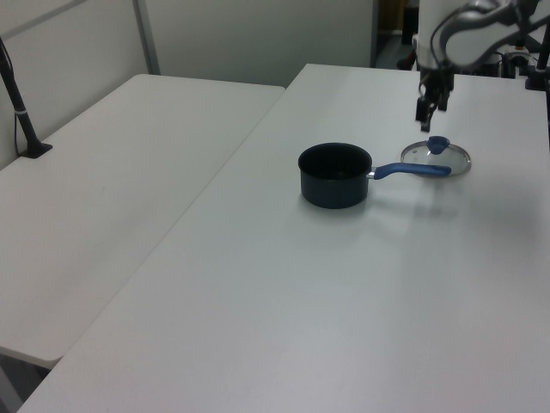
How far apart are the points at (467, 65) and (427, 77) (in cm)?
17.1
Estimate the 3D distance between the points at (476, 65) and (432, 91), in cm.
18.6
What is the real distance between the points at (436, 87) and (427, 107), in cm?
4.7
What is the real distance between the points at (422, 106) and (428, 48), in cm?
13.3
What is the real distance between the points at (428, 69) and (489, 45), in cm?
22.0
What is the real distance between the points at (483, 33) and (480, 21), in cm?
2.4
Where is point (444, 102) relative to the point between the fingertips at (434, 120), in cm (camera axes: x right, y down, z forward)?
2.6, -4.5, 0.0
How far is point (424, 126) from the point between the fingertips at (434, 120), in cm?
6.0
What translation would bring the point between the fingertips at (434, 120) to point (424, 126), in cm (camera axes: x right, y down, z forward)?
-3.6, 2.0, -4.5
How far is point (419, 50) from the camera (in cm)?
114.6
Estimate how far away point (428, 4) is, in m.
1.059
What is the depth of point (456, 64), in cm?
101.7
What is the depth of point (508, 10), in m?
0.920
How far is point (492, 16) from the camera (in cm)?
94.2
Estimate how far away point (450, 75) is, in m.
1.174
